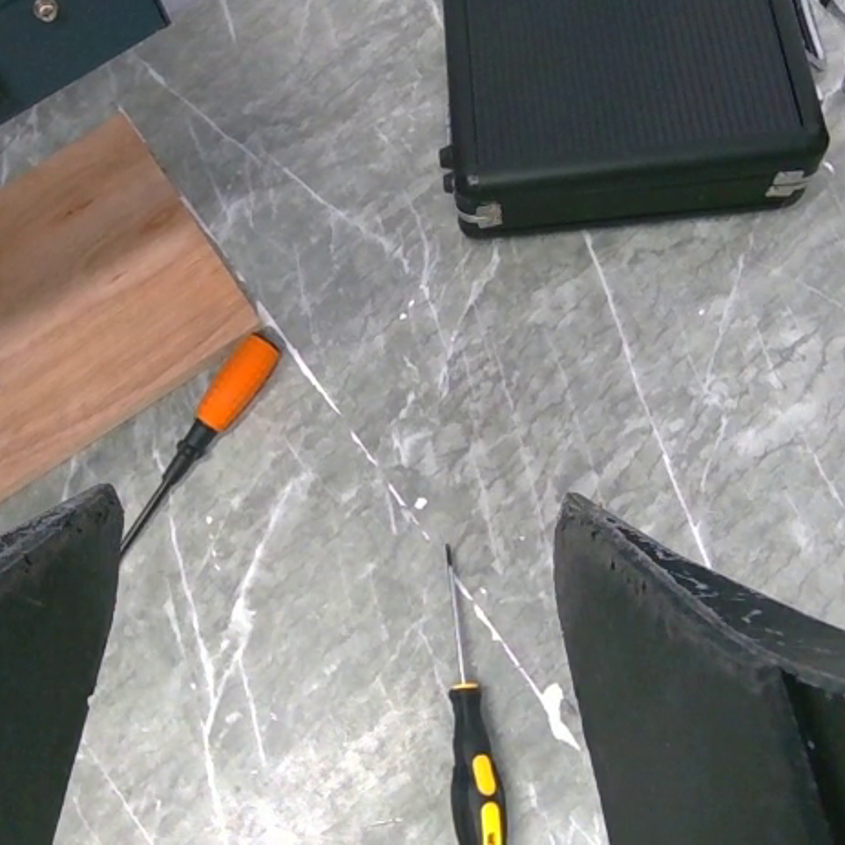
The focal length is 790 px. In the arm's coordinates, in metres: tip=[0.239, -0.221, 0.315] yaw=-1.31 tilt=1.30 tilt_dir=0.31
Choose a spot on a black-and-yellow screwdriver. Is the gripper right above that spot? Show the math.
Black-and-yellow screwdriver: pixel (477, 780)
Going straight down, the gripper lands at: (442, 665)
Gap right in the picture ≈ 0.017 m
Gap up in the picture ≈ -0.055 m
Picture right, in the arm's axes = (cos(yaw), sin(yaw)) = (cos(-1.31), sin(-1.31)) = (0.258, -0.966)
Picture up, in the arm's axes = (-sin(yaw), cos(yaw)) = (0.966, 0.258)
Move = gap right × picture right + gap up × picture up = 0.017 × (0.258, -0.966) + (-0.055) × (0.966, 0.258) = (-0.049, -0.031) m
Target = tip + move = (0.239, -0.221) + (-0.049, -0.031) = (0.190, -0.252) m
Length of the move = √((-0.049)² + (-0.031)²) = 0.058 m
Lined up (within 0.02 m)? 0.058 ≥ 0.02, so no
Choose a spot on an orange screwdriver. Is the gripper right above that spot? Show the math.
Orange screwdriver: pixel (245, 371)
Going straight down, the gripper lands at: (442, 665)
Gap right in the picture ≈ -0.114 m
Gap up in the picture ≈ 0.169 m
Picture right, in the arm's axes = (cos(yaw), sin(yaw)) = (cos(-1.31), sin(-1.31)) = (0.258, -0.966)
Picture up, in the arm's axes = (-sin(yaw), cos(yaw)) = (0.966, 0.258)
Move = gap right × picture right + gap up × picture up = -0.114 × (0.258, -0.966) + 0.169 × (0.966, 0.258) = (0.134, 0.154) m
Target = tip + move = (0.239, -0.221) + (0.134, 0.154) = (0.373, -0.067) m
Length of the move = √(0.134² + 0.154²) = 0.204 m
Lined up (within 0.02 m)? 0.204 ≥ 0.02, so no
